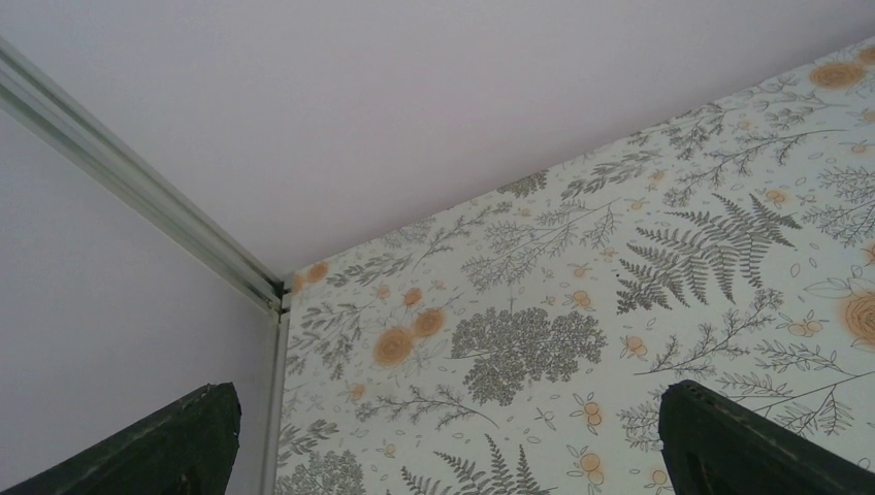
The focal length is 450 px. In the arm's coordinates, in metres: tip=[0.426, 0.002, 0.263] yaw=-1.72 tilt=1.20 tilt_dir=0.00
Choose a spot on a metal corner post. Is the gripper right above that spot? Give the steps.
Metal corner post: at (134, 196)
Going straight down, the gripper lands: below the image
Offset right in the image ≈ -0.340 m
Offset up in the image ≈ 0.279 m
Image right, in the arm's axes = (cos(yaw), sin(yaw)) = (cos(-1.72), sin(-1.72)) = (-0.149, -0.989)
Image up, in the arm's axes = (-sin(yaw), cos(yaw)) = (0.989, -0.149)
Move = offset right × image right + offset up × image up = -0.340 × (-0.149, -0.989) + 0.279 × (0.989, -0.149) = (0.327, 0.295) m
New position = tip + move = (0.426, 0.002) + (0.327, 0.295) = (0.753, 0.297) m
Distance to move = √(0.327² + 0.295²) = 0.440 m
Lined up (within 0.02 m)? 0.440 ≥ 0.02, so no
